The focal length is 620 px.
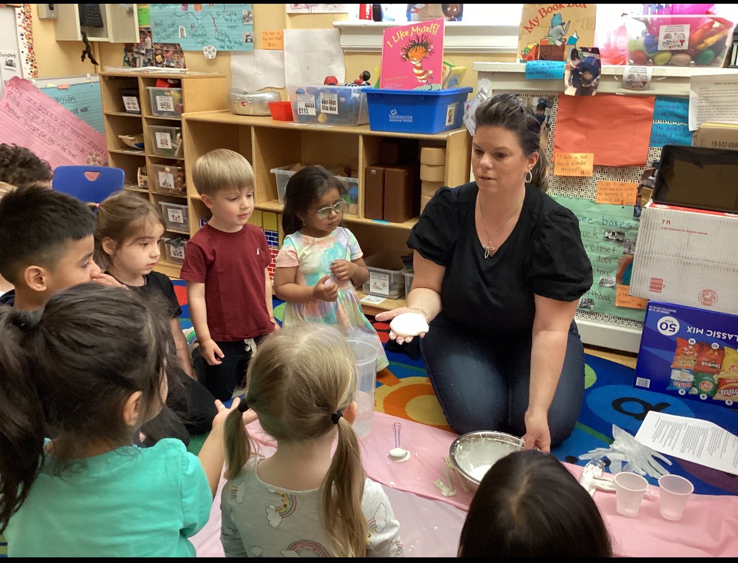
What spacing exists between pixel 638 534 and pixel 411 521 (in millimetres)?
526

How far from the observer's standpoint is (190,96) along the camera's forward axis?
9.94 ft

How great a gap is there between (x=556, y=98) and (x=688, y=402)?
1.20 metres

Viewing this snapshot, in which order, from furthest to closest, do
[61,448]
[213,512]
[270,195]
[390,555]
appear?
[270,195]
[213,512]
[390,555]
[61,448]

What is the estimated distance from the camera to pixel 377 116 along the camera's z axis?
253cm

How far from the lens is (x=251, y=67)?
10.4 ft

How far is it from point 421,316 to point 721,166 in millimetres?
1217

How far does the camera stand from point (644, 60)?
221 cm

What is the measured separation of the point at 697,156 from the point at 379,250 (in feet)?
4.97

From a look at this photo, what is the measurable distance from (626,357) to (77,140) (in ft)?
10.2

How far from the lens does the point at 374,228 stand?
3121 millimetres

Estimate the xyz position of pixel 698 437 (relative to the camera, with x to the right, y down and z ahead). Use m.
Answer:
(1.00, 0.47, 1.86)

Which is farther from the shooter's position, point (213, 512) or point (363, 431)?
point (363, 431)

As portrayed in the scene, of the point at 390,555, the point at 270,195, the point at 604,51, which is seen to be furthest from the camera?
the point at 270,195

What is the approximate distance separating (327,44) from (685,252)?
184 centimetres

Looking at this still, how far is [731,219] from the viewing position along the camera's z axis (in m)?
1.99

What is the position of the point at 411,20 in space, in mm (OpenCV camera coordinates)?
(188, -1153, 2727)

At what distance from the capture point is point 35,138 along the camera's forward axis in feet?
11.0

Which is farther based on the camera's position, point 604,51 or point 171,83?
point 171,83

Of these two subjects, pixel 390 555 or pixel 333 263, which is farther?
pixel 333 263

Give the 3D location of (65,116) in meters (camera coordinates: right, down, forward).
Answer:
(-1.70, -0.92, 3.46)

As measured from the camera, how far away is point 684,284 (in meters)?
2.11

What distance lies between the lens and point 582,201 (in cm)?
243
